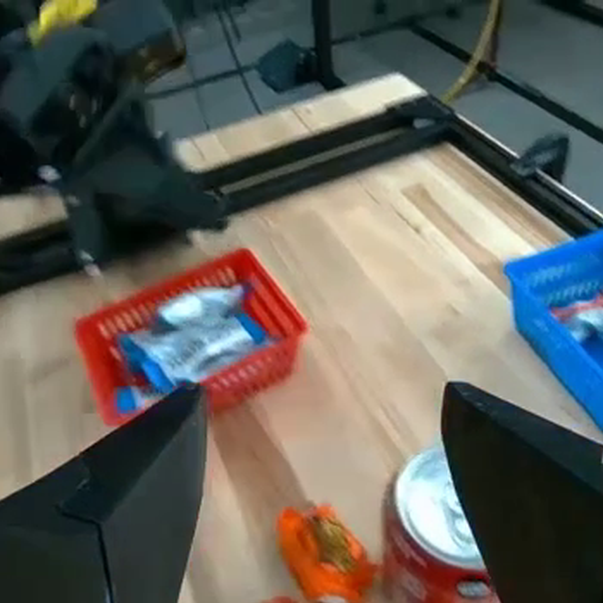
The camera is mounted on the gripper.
The up/down offset of the red drink can from the tool axis, in the end effector's frame, is 13 centimeters down.
I need to move sideways to line up with the red drink can, and the move is 5 centimeters right.
Moving straight along its axis, the tool tip reaches the level of the orange packet at pixel (324,552) after 15 centimeters.
The approach depth from the fingertips to the red drink can is about 8 centimeters.
In the wrist camera image, the vertical offset of the orange packet at pixel (324,552) from the gripper's pointing line is 19 centimeters down.
